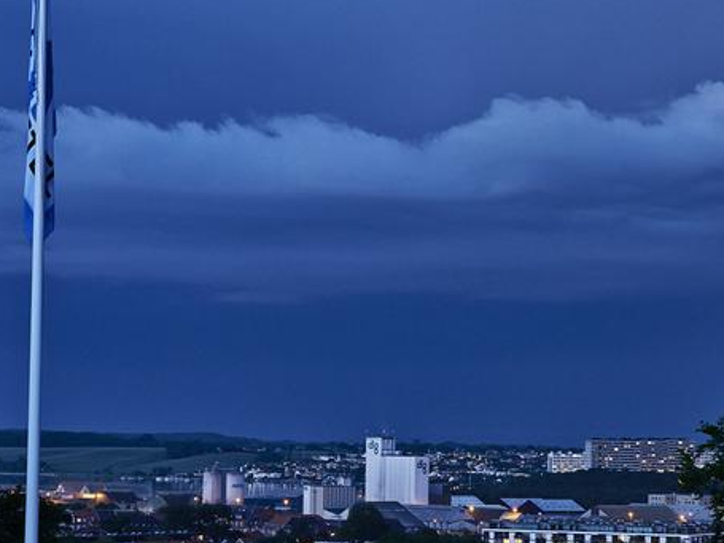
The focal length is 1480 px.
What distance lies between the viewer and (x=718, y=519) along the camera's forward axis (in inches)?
881

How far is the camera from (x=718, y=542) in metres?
22.6

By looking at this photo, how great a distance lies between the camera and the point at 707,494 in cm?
2351

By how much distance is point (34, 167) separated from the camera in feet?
39.9
